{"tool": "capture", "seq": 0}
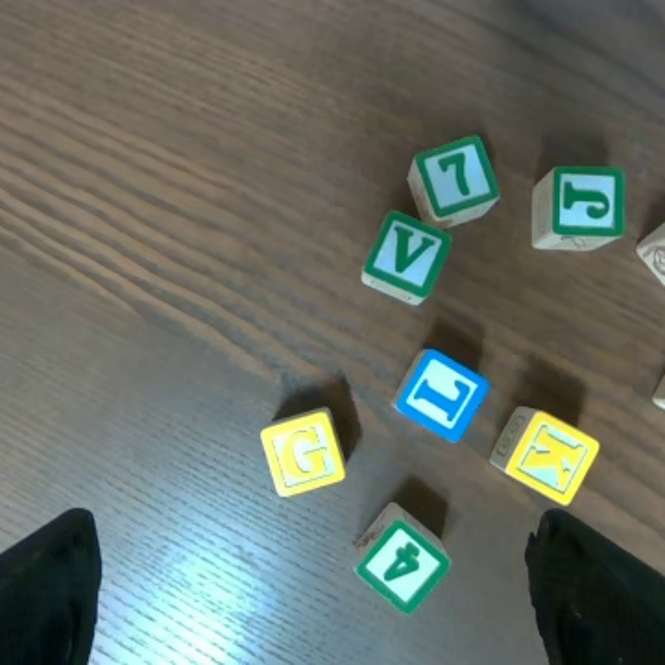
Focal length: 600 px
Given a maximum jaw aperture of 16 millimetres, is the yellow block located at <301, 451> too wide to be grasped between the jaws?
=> yes
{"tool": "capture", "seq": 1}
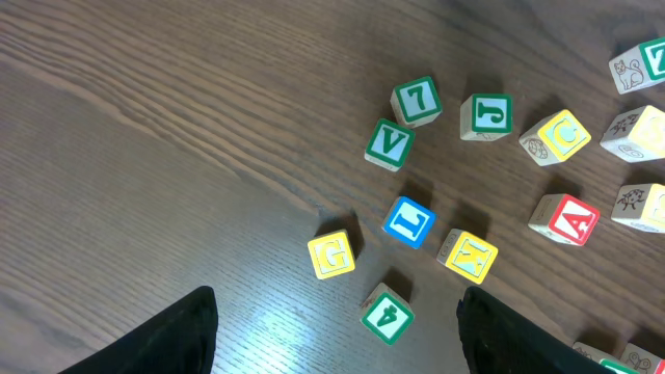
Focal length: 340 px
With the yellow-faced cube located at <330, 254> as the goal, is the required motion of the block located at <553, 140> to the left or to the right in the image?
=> left
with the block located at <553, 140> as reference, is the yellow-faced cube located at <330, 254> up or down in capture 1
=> down
